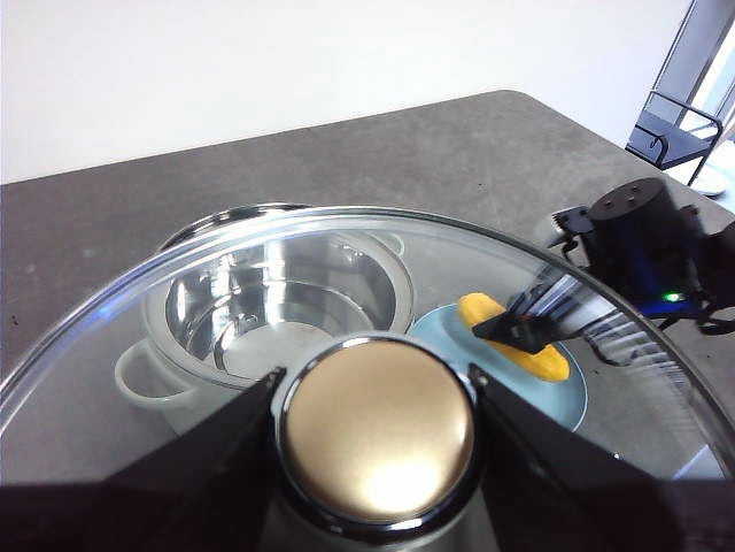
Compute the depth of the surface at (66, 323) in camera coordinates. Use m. 0.173 meters
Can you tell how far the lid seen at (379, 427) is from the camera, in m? 0.100 meters
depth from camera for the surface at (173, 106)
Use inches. 32.3 inches
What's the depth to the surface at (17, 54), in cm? 66.5 centimeters
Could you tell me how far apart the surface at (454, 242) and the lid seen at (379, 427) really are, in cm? 13.0 centimeters
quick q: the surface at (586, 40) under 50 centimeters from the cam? no
